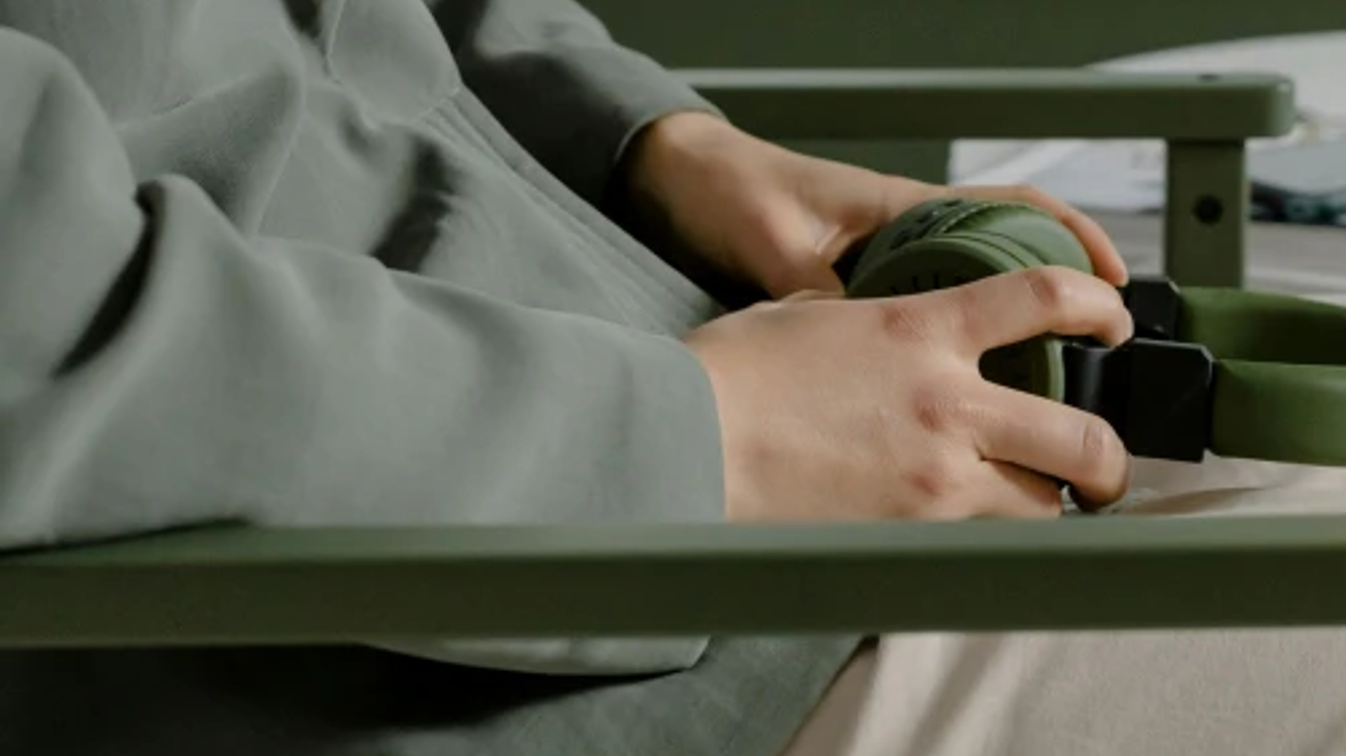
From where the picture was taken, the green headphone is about 122 cm away.
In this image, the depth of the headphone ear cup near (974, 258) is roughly 120 cm.
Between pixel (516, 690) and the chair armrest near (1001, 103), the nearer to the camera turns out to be pixel (516, 690).
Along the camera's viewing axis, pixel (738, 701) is 111 cm out.
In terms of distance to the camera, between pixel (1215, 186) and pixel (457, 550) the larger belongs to pixel (1215, 186).
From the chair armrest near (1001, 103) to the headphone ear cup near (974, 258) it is 23 cm.
